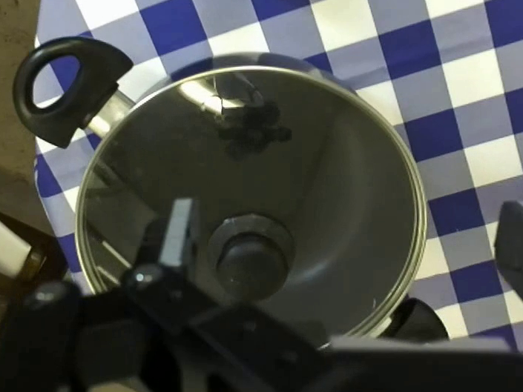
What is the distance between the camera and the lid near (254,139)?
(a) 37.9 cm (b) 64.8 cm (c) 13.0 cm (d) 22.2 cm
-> a
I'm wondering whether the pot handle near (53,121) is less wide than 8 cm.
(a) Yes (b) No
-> a
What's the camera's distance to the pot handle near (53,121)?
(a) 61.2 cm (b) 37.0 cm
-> b
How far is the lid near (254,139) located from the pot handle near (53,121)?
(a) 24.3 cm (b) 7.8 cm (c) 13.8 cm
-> c
